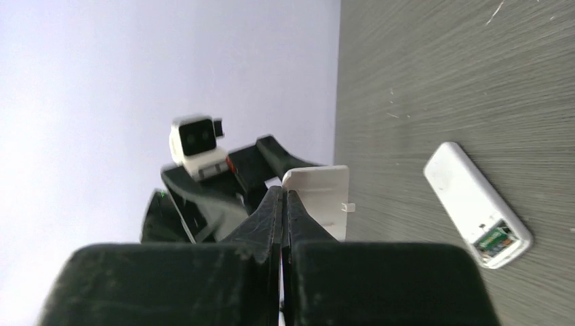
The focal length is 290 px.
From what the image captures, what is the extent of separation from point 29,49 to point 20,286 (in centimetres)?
52.4

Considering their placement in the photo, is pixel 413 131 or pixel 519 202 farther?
pixel 413 131

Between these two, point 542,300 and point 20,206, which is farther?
point 20,206

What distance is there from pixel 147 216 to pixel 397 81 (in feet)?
1.334

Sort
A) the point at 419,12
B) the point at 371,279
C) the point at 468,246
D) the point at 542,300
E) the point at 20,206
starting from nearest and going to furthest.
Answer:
the point at 371,279
the point at 542,300
the point at 468,246
the point at 419,12
the point at 20,206

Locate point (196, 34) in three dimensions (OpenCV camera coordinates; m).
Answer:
(-0.226, -0.318, 0.715)

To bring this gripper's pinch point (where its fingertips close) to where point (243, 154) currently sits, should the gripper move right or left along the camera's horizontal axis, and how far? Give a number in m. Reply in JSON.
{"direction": "left", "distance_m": 0.049}

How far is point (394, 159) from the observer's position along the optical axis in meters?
0.460

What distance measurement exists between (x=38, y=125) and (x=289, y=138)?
574 millimetres

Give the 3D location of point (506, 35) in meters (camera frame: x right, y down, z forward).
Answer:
(0.210, -0.124, 0.280)

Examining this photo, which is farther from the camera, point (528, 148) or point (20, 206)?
point (20, 206)

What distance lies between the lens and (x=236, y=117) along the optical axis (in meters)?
0.737

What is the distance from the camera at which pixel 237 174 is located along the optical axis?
12.41 inches

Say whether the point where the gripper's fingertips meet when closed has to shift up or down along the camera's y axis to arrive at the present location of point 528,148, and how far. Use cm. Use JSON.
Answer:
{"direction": "up", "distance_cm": 3.1}

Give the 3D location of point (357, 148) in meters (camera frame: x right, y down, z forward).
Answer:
(0.138, -0.031, 0.591)

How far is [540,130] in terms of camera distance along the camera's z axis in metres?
0.247

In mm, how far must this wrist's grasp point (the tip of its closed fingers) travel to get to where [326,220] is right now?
28

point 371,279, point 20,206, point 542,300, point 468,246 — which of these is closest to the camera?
point 371,279

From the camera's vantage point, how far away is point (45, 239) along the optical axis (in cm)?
65.4

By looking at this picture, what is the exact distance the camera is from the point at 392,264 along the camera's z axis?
0.108ft

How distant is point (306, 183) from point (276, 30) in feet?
2.307

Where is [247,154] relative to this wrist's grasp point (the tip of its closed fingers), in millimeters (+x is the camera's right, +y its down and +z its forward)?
(-45, -28, 185)

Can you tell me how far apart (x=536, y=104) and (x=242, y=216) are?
0.266 metres

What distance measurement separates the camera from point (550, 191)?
236 millimetres

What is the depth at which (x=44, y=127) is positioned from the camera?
0.653m

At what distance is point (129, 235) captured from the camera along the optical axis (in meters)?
0.688

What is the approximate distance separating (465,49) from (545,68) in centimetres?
9.8
